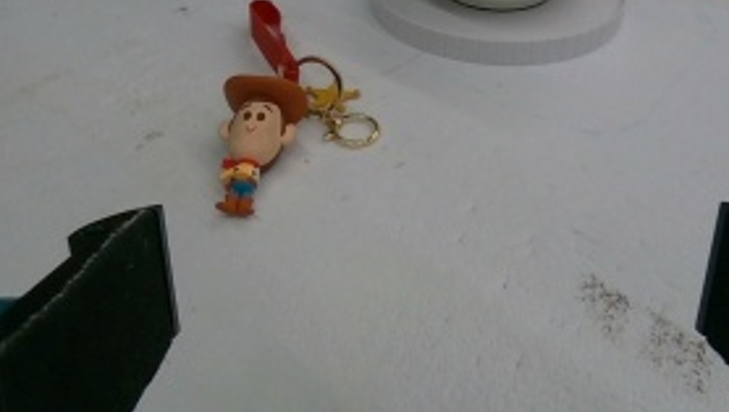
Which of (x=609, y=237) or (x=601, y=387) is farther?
(x=609, y=237)

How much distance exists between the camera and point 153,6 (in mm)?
397

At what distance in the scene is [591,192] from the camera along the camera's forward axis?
24.5 centimetres

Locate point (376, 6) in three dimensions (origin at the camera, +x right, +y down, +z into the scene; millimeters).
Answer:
(8, -130, 371)

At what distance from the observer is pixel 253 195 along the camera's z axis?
25.3 centimetres

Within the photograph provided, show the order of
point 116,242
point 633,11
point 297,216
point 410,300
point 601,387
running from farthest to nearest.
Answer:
point 633,11
point 297,216
point 410,300
point 601,387
point 116,242

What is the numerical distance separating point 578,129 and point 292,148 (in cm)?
14.1

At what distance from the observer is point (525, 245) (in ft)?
0.739

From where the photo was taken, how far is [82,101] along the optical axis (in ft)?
1.029

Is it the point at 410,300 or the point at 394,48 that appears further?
the point at 394,48

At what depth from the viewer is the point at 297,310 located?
0.208 metres

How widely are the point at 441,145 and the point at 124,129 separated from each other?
161 millimetres

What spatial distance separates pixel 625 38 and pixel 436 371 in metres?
0.260

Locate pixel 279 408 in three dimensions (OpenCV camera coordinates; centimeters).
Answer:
(-2.7, 6.4, 18.1)

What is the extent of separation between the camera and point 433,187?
0.252 metres

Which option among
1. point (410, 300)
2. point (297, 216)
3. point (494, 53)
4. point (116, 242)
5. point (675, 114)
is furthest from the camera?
point (494, 53)

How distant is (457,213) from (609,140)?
0.303ft

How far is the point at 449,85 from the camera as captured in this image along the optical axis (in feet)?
1.025

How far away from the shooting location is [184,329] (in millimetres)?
204

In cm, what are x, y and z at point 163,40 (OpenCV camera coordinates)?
(-12.6, -10.4, 35.9)

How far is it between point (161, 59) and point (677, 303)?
11.80 inches

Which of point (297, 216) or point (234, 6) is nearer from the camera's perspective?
point (297, 216)

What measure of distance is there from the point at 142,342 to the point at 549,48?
297 mm
